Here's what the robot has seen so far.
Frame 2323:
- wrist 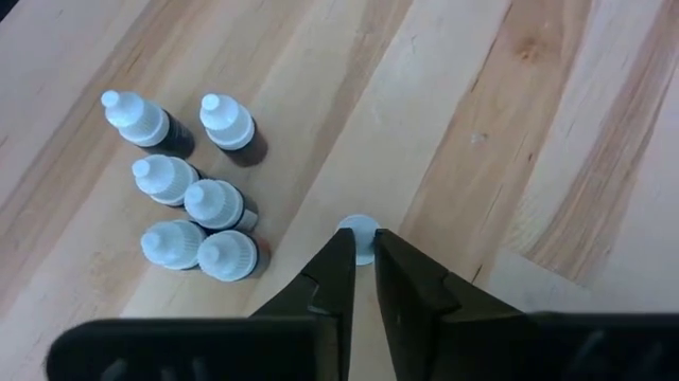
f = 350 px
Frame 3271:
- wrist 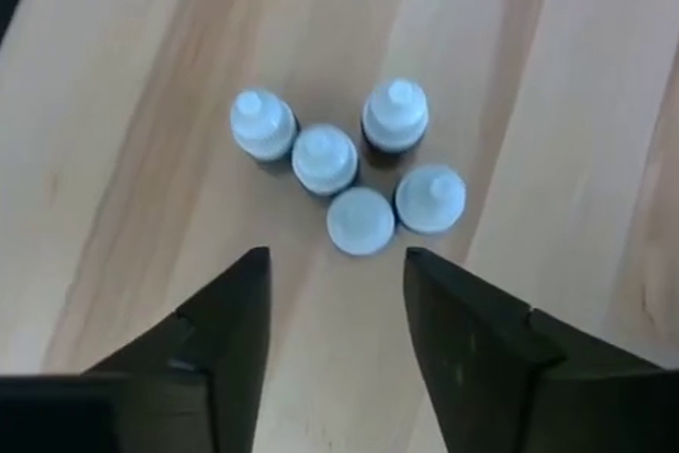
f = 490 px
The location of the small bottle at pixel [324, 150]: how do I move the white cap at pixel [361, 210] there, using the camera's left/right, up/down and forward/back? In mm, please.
9 mm to the left / 15 mm up / 3 mm forward

